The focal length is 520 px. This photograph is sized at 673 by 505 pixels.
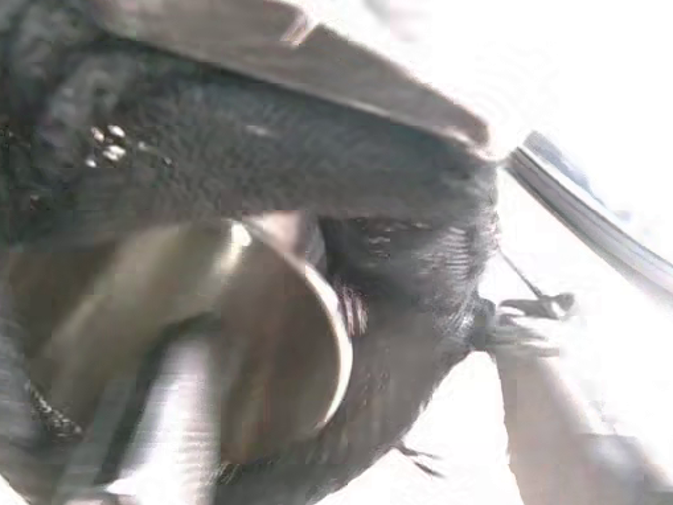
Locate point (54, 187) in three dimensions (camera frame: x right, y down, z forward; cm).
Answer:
(-3.9, -0.9, 7.0)

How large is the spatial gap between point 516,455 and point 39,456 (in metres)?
0.074

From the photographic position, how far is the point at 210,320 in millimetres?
105

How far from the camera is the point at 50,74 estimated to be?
0.064 meters

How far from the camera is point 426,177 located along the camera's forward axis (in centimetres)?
6.6

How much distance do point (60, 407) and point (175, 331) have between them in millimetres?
27

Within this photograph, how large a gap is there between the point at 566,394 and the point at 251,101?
5.5 centimetres

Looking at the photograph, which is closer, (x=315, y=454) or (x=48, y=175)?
(x=48, y=175)

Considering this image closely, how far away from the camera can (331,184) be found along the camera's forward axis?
0.218 feet

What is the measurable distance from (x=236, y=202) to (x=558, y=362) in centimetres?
5.1

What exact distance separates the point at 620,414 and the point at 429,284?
3.1 cm

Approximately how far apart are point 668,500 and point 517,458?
0.024 meters

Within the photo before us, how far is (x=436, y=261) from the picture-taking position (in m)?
0.080

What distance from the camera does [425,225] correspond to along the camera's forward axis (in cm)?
7.4

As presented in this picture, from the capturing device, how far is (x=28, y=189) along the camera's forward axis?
0.234 ft

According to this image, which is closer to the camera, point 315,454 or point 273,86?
point 273,86

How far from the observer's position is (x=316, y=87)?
62 mm

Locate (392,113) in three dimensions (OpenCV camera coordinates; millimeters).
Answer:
(6, -16, 64)

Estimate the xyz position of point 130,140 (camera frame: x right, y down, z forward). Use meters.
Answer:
(-0.026, -0.014, 0.066)

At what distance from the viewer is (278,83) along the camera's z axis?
2.43 inches
